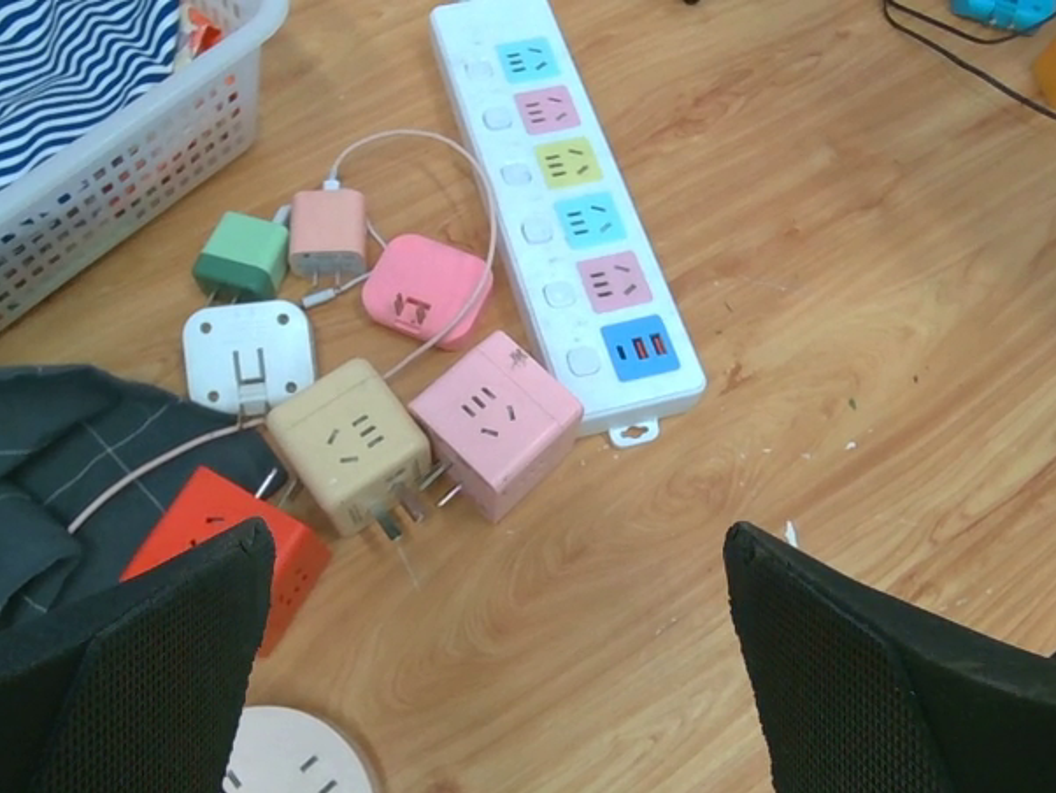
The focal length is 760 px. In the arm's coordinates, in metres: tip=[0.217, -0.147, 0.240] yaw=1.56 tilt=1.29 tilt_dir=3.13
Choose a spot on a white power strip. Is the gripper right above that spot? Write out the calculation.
White power strip: pixel (590, 285)
Going straight down, the gripper lands at: (488, 666)
Error right in the image ≈ 0.050 m
Error up in the image ≈ 0.195 m
Image right, in the arm's axes = (cos(yaw), sin(yaw)) = (cos(1.56), sin(1.56)) = (0.011, 1.000)
Image up, in the arm's axes = (-sin(yaw), cos(yaw)) = (-1.000, 0.011)
Move = error right × image right + error up × image up = 0.050 × (0.011, 1.000) + 0.195 × (-1.000, 0.011) = (-0.194, 0.052) m
Target = tip + move = (0.217, -0.147) + (-0.194, 0.052) = (0.023, -0.095) m
Distance to move = √((-0.194)² + 0.052²) = 0.201 m
Lined up (within 0.02 m)? 0.201 ≥ 0.02, so no
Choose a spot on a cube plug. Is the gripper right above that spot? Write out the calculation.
Cube plug: pixel (497, 413)
Going straight down, the gripper lands at: (488, 666)
Error right in the image ≈ 0.001 m
Error up in the image ≈ 0.105 m
Image right, in the arm's axes = (cos(yaw), sin(yaw)) = (cos(1.56), sin(1.56)) = (0.011, 1.000)
Image up, in the arm's axes = (-sin(yaw), cos(yaw)) = (-1.000, 0.011)
Move = error right × image right + error up × image up = 0.001 × (0.011, 1.000) + 0.105 × (-1.000, 0.011) = (-0.105, 0.002) m
Target = tip + move = (0.217, -0.147) + (-0.105, 0.002) = (0.112, -0.145) m
Distance to move = √((-0.105)² + 0.002²) = 0.105 m
Lined up (within 0.02 m)? 0.105 ≥ 0.02, so no
